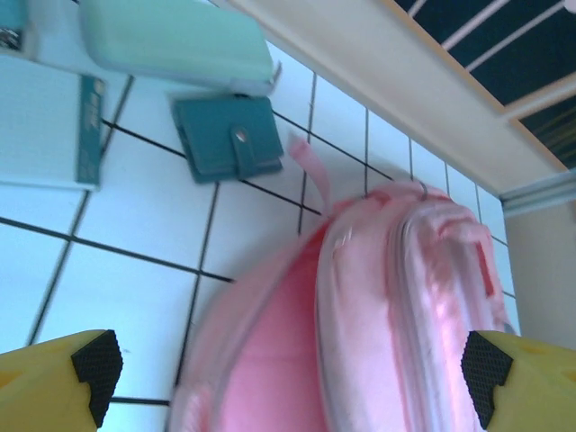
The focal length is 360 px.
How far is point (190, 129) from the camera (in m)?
0.32
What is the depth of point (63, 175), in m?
0.26
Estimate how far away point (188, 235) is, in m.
0.30
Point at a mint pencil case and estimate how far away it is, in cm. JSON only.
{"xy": [176, 40], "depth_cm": 30.2}
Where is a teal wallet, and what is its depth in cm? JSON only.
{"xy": [225, 138], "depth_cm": 33.6}
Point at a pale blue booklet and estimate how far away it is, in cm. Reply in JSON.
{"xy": [40, 122], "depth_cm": 25.8}
